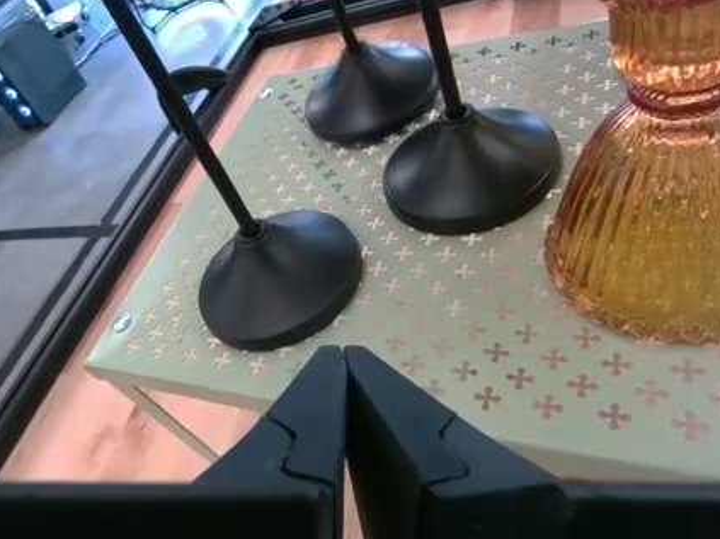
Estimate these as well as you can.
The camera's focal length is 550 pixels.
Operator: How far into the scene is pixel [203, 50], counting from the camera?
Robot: 3400 mm
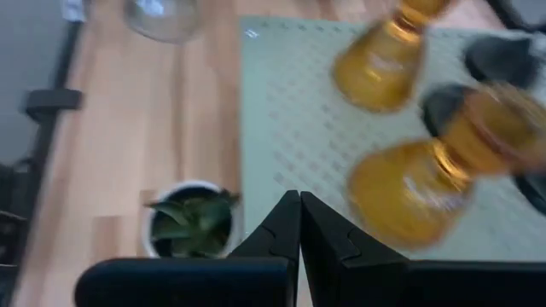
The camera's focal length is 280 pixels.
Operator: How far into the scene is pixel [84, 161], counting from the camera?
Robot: 306 mm
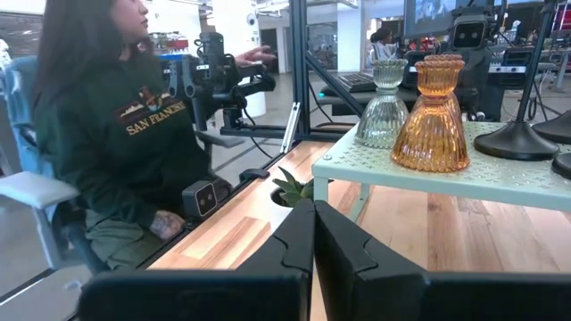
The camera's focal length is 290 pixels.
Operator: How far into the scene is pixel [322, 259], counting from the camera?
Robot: 83 mm
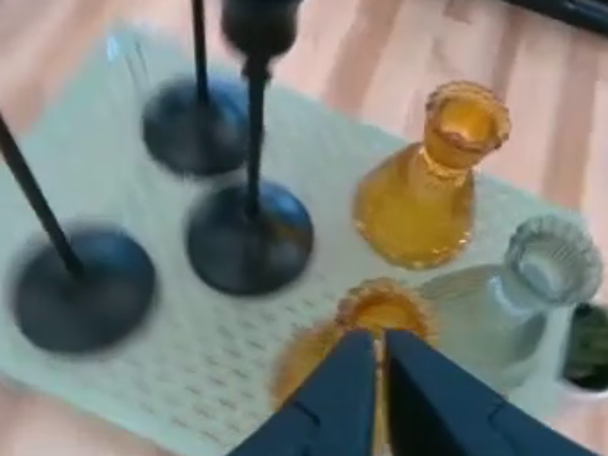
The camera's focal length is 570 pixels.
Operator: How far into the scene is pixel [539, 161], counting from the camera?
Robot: 555 mm
